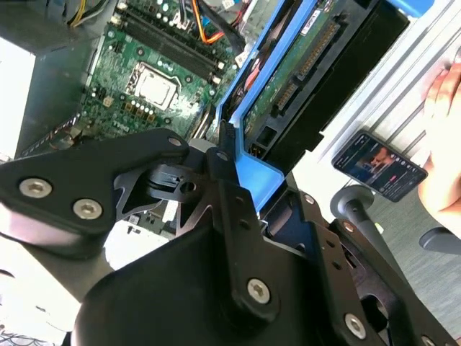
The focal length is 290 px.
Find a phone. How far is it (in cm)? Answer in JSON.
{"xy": [365, 158], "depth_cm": 47.9}
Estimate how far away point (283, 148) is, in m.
0.13
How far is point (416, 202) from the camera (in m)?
1.59
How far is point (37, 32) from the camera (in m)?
0.31
